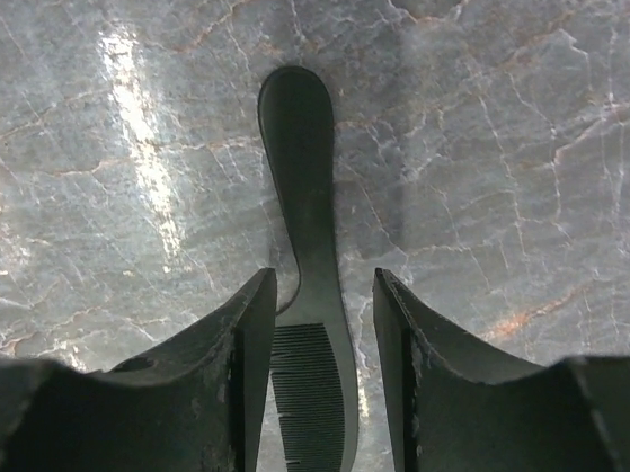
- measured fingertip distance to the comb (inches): 1.9
